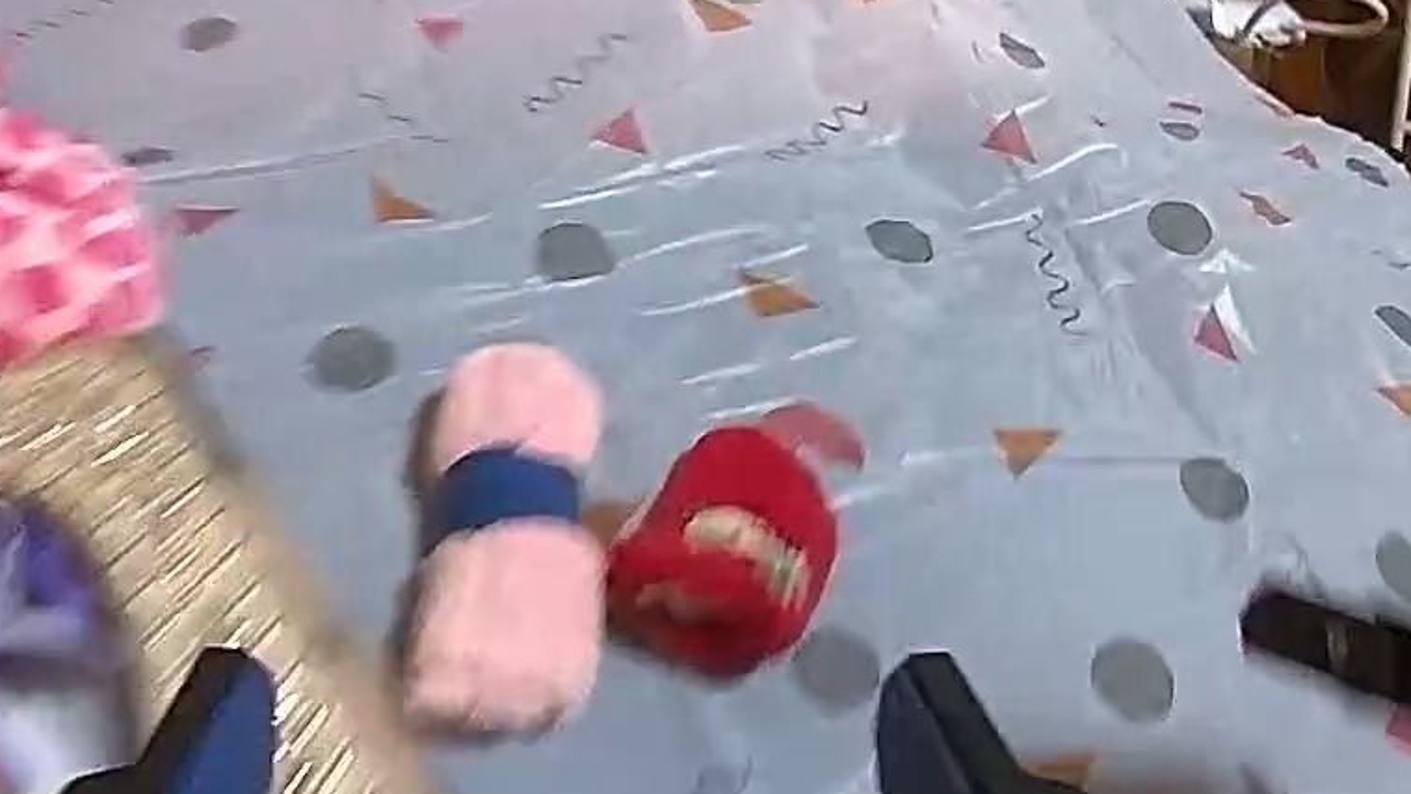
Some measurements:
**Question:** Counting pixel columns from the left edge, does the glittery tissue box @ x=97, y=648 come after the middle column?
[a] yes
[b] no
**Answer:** [b] no

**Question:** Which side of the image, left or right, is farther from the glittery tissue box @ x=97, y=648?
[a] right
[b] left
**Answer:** [a] right

